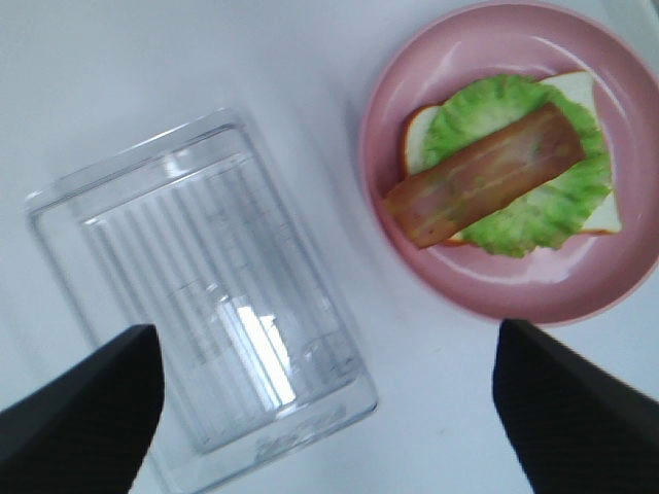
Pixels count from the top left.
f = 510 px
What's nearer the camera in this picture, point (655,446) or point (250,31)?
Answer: point (655,446)
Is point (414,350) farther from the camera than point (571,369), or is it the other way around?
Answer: point (414,350)
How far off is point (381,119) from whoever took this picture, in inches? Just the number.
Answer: 13.1
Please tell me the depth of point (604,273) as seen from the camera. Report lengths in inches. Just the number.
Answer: 13.2
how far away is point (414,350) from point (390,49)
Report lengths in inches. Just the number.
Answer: 8.0
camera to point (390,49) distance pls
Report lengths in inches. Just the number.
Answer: 13.7
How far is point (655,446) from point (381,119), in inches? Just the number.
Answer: 11.1
